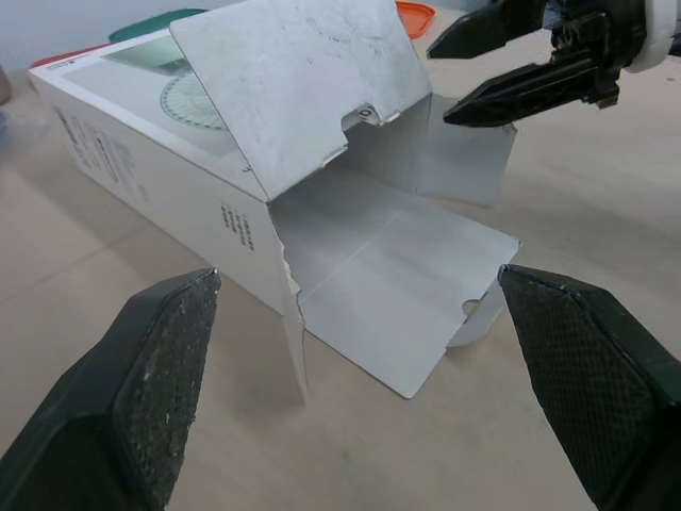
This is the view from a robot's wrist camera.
Would you say pixel column 134, row 252 is behind pixel column 460, row 110, depth-wise, from the camera's view?
Options: No | Yes
Yes
How much distance lies between pixel column 134, row 252 and pixel column 395, row 409, point to point?
Options: 586 mm | 341 mm | 198 mm | 1006 mm
198 mm
Judge whether pixel column 438, row 476 lies more than 120 mm away from the camera.
Options: No | Yes
Yes
